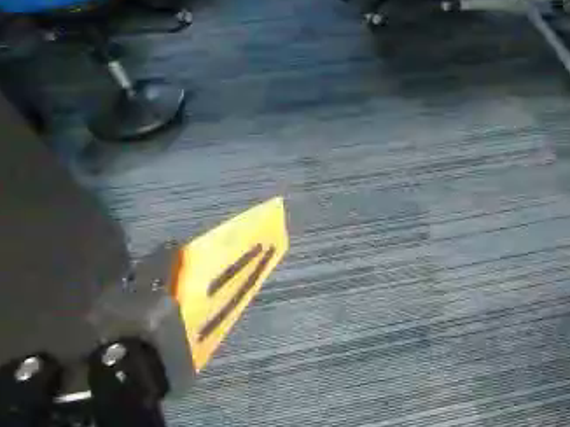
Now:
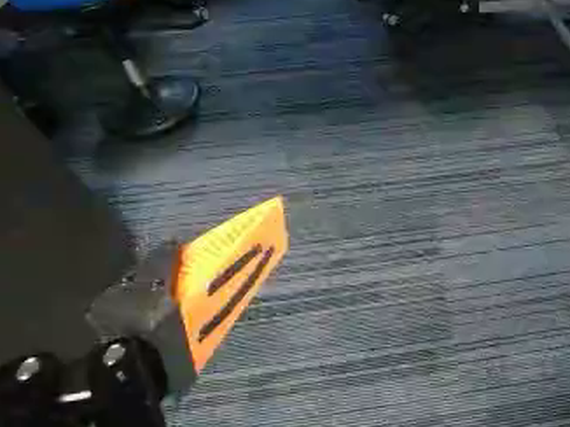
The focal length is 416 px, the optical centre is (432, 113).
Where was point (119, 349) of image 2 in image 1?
on the gripper
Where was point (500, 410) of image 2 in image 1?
[491, 378]
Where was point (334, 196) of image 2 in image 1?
[325, 188]
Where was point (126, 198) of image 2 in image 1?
[117, 197]
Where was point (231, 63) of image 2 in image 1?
[217, 65]
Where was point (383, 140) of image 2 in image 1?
[371, 134]
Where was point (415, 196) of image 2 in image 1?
[403, 185]
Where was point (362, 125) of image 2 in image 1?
[350, 119]
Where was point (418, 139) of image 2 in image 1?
[405, 131]
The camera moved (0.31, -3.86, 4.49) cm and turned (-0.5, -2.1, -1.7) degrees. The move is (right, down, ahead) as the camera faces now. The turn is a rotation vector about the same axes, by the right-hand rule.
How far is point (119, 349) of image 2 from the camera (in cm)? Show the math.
In image 1: it moves with the camera, so can't triangulate
Estimated depth ≈ 10.2 cm
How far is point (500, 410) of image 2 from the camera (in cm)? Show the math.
In image 1: (491, 378)
Lens distortion: small
Without the rotation = (491, 378) rotated by (0.5, 2.1, 1.7) degrees = (498, 376)
Parallax in y = 376 - 410 = -34 px
Pixels from centre = 376 - 113 = 263 px
Depth = (focal length * move down - pixels from centre * move ahead) / parallax = (416 * (-3.86) - 263 * 4.49) / (-34) = (-1605.76 - 1180.87) / (-34) = -2786.63 / (-34) = 82.0 cm
